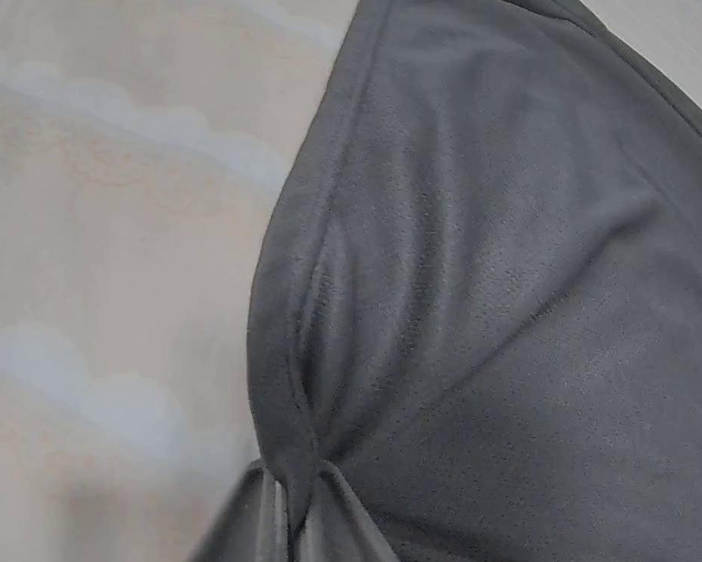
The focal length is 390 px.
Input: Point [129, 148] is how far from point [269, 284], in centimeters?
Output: Close to 6.0 centimeters.
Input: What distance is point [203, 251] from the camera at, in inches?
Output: Around 3.9 inches.
